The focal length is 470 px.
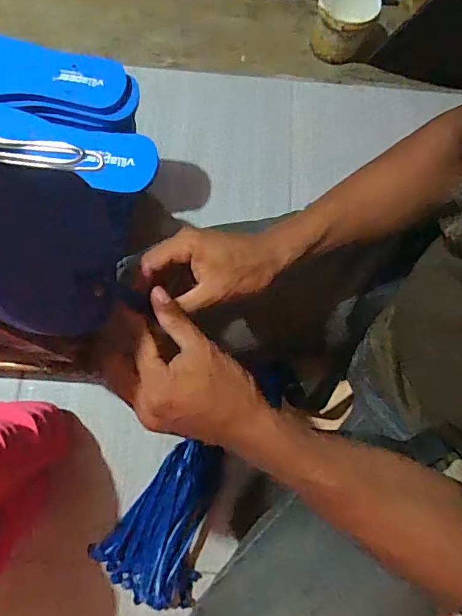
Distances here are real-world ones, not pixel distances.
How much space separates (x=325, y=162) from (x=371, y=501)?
0.614 meters

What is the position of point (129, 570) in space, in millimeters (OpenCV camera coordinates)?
(-133, 326, 656)

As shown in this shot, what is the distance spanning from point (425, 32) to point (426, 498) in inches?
27.49

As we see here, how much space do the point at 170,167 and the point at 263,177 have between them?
0.542 ft

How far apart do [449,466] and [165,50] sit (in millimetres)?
928

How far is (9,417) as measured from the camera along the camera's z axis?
21.67 inches

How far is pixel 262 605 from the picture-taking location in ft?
1.265

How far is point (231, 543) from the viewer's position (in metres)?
0.711

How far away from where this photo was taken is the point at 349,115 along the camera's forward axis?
82.3 cm

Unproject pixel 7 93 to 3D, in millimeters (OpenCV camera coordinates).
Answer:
(-263, -253, 502)

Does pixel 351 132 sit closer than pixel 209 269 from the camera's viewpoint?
No

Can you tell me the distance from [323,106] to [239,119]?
16.0 cm

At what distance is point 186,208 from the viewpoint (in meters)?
0.765

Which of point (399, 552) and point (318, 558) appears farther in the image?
point (318, 558)

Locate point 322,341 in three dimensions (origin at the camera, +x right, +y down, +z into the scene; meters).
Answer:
(0.095, 0.031, 0.516)

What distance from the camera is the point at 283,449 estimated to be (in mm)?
323

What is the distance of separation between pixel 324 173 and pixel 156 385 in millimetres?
620

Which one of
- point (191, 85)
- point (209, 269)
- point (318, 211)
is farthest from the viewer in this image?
point (191, 85)

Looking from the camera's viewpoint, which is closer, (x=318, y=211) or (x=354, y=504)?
(x=354, y=504)

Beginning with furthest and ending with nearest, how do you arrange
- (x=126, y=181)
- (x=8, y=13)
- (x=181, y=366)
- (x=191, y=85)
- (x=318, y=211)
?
1. (x=8, y=13)
2. (x=191, y=85)
3. (x=126, y=181)
4. (x=318, y=211)
5. (x=181, y=366)

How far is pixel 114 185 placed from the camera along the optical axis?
49.0cm

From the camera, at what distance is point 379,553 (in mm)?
342

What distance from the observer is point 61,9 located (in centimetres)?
94.7
